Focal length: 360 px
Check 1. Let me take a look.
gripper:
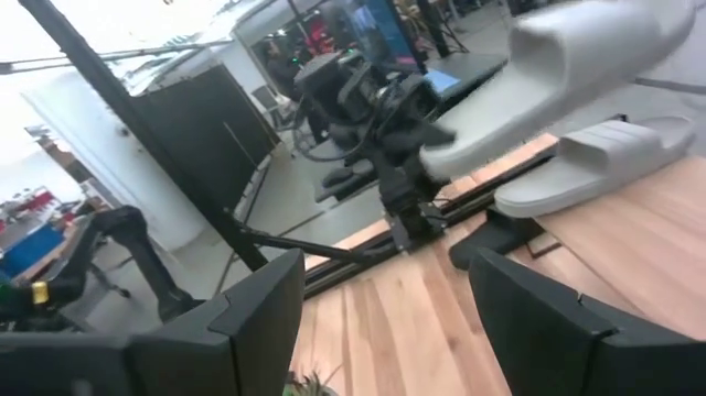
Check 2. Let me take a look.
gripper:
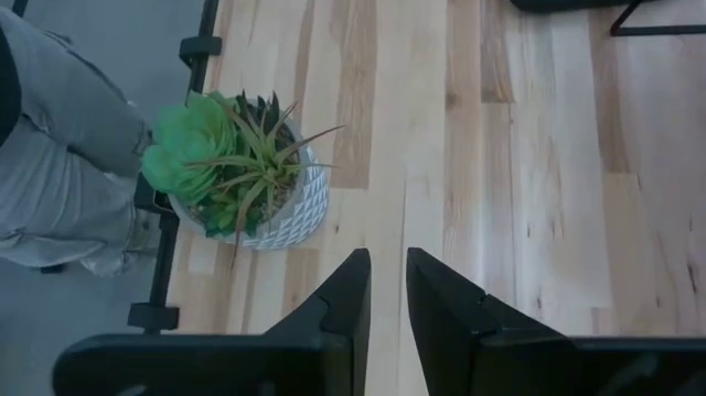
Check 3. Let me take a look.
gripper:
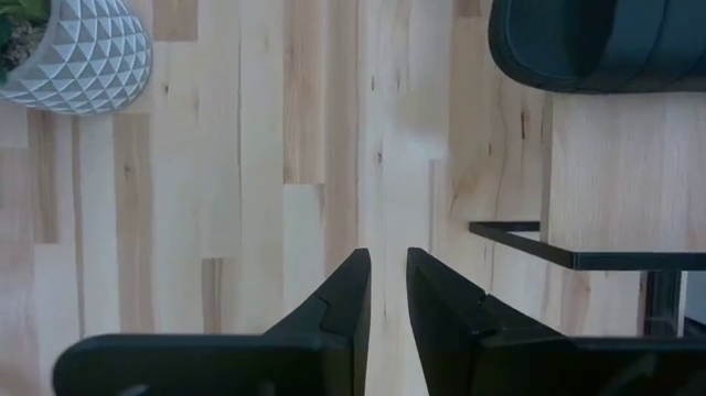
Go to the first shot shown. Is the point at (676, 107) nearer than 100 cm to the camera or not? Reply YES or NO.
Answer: NO.
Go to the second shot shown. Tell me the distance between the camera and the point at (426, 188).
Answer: Approx. 42 cm.
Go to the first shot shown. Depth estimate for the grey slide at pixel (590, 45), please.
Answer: Approx. 28 cm.
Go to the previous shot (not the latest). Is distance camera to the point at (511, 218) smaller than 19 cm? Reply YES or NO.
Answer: NO.
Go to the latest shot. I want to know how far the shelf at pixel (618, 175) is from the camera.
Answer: Approx. 24 cm.
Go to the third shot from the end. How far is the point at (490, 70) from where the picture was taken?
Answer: Approx. 112 cm.
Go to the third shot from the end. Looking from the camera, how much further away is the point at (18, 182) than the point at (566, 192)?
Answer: Approx. 307 cm.
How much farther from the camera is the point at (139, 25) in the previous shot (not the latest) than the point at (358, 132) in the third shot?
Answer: 113 cm.
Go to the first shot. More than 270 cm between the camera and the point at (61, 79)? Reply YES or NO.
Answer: YES.
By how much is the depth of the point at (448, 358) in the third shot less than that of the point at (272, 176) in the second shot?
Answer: 21 cm.
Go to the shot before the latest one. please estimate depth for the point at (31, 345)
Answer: Approx. 118 cm.
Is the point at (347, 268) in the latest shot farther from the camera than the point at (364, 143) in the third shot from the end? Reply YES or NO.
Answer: NO.
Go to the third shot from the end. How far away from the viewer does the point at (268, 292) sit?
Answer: Approx. 7 cm.
